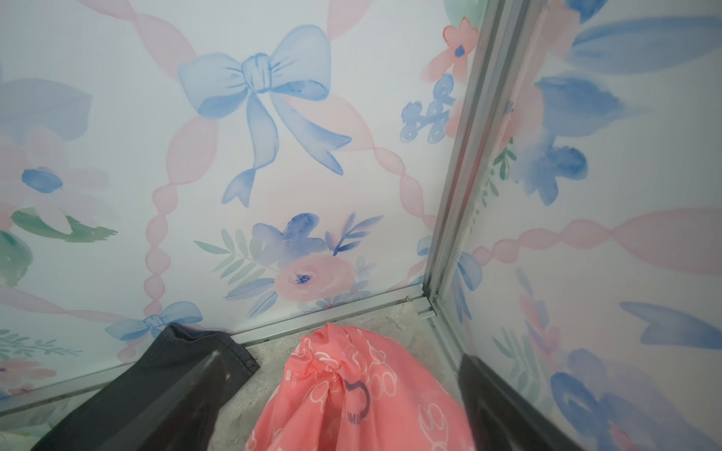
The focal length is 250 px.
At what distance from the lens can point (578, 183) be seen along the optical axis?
228 mm

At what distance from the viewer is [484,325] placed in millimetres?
411

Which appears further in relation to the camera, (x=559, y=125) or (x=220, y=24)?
(x=559, y=125)

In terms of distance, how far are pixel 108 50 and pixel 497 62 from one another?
357mm

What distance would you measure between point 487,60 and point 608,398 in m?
0.33

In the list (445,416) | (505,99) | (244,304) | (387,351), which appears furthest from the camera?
(244,304)

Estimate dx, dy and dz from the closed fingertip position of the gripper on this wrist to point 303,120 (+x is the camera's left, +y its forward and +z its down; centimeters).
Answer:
(4.2, 18.5, -15.8)

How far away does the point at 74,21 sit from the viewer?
0.638ft

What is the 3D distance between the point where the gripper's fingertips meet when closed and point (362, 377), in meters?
0.23

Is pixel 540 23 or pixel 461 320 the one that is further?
pixel 461 320

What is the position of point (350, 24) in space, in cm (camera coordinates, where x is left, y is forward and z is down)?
(-0.8, 23.4, -17.5)

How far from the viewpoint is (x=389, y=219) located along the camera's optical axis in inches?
15.92

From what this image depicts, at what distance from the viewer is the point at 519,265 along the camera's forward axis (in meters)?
0.32

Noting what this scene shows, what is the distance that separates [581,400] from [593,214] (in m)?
0.19

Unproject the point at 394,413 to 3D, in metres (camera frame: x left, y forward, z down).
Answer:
(-0.061, 0.294, 0.207)

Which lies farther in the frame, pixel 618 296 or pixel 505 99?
pixel 505 99

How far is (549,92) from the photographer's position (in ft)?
0.78

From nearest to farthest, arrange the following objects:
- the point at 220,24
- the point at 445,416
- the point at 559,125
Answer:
the point at 220,24 → the point at 559,125 → the point at 445,416

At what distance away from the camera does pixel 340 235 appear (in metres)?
0.40

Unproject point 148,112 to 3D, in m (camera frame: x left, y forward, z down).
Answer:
(0.185, 0.242, -0.102)

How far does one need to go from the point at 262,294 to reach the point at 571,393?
17.01 inches

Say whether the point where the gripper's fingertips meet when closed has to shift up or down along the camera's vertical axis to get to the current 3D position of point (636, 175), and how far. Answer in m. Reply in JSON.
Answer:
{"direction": "up", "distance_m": 0.085}

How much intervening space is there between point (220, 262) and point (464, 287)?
0.41 m

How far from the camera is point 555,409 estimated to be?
11.95 inches

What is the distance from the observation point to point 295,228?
371mm

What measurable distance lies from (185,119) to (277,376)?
0.38m

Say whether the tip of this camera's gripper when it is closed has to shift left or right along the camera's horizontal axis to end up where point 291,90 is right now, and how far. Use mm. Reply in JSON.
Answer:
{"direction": "left", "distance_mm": 51}
